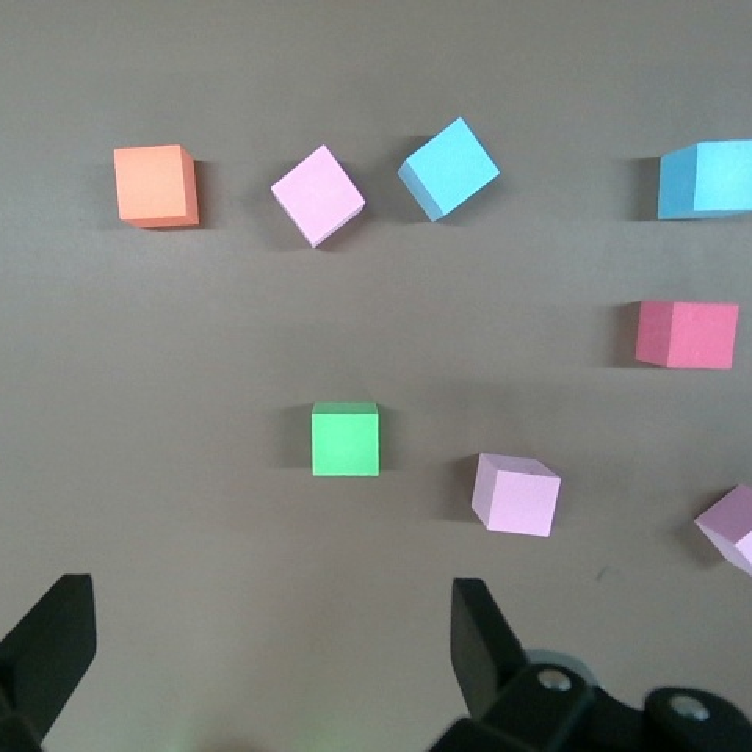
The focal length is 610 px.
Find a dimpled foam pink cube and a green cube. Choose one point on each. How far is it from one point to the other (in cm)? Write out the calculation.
Dimpled foam pink cube: pixel (516, 489), depth ≈ 56.8 cm
Green cube: pixel (345, 426), depth ≈ 56.6 cm
Gap across the image ≈ 17.1 cm
Depth gap = 56.8 - 56.6 = 0.2 cm
Straight-line distance = sqrt(gap across the image^2 + depth gap^2) = sqrt(17.1^2 + 0.2^2) = 17.1 cm
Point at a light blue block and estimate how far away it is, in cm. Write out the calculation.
Location: (710, 179)
Edges: (713, 141), (713, 216)
Apparent size = 216 - 141 = 75 px
True size ≈ 6.4 cm
Depth = focal length * true size / apparent size = 610 * 6.4 / 75 = 52.1 cm
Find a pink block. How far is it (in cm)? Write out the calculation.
Location: (317, 195)
Edges: (297, 166), (341, 225)
Apparent size = sqrt((341 - 297)^2 + (225 - 166)^2) = 74 px
True size ≈ 6.4 cm
Depth = focal length * true size / apparent size = 610 * 6.4 / 74 = 52.8 cm
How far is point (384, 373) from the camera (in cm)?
61.9
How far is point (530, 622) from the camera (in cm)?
65.7
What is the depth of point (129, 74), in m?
0.58
